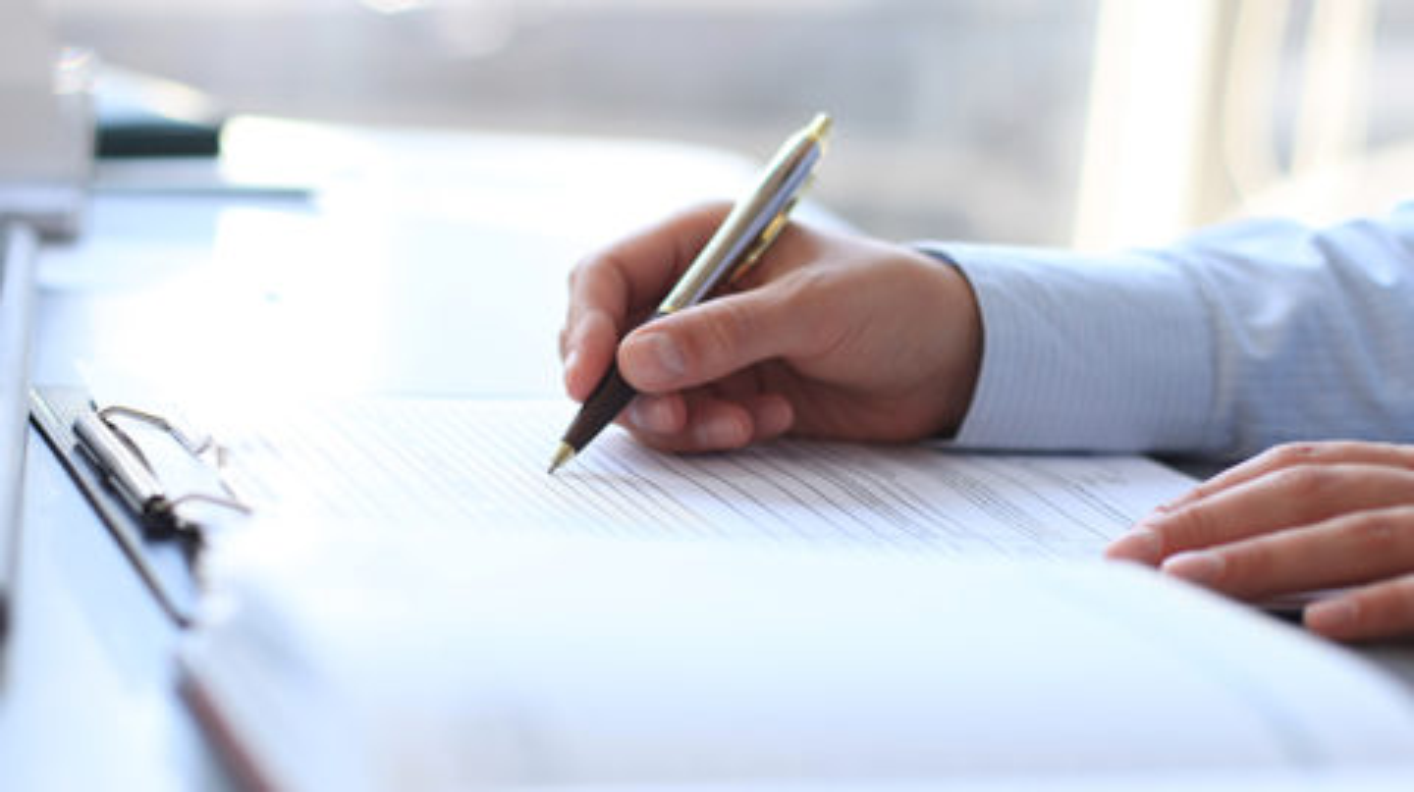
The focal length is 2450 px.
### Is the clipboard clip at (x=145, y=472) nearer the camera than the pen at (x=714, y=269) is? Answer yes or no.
yes

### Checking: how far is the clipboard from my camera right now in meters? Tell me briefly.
Roughly 0.676 meters from the viewpoint.

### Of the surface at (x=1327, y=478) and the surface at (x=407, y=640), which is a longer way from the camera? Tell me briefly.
The surface at (x=1327, y=478), I'd say.

